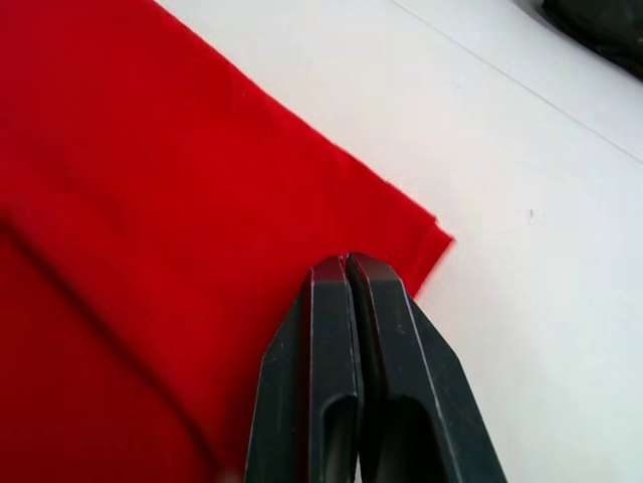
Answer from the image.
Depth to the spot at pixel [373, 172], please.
Approximately 12.1 centimetres.
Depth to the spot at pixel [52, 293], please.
Approximately 8.5 centimetres.
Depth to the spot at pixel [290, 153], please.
Approximately 12.2 centimetres.
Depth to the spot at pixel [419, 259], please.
Approximately 11.0 centimetres.
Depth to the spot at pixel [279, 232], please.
Approximately 10.7 centimetres.
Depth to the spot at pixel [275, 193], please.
Approximately 11.4 centimetres.
